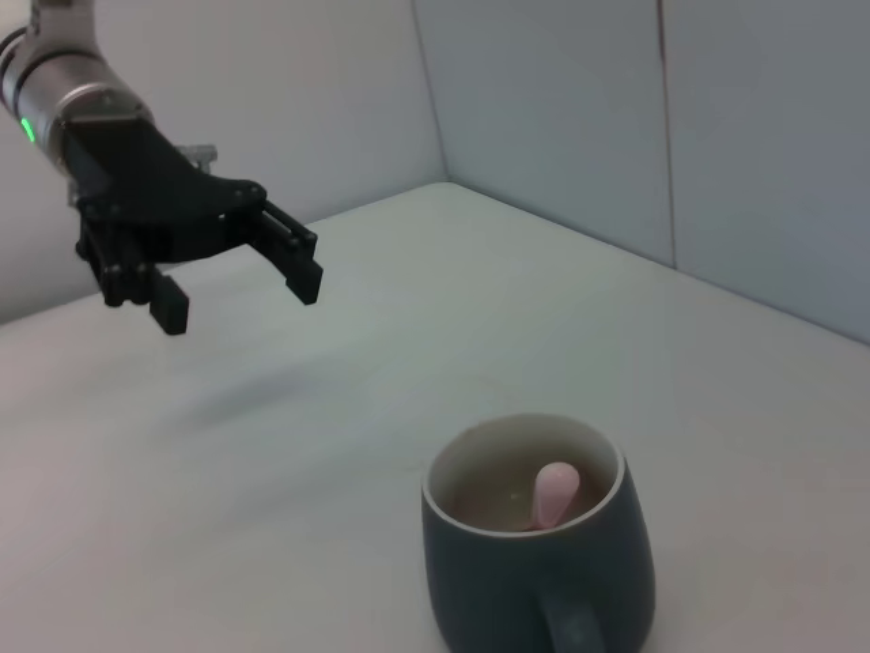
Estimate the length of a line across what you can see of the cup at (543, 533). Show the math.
Real span ≈ 8.9 cm
Edge pixels: (423, 533), (647, 533)
Span in pixels = 647 - 423 = 224 px
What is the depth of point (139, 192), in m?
0.431
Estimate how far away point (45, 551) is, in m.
0.471
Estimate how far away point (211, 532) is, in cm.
46.0
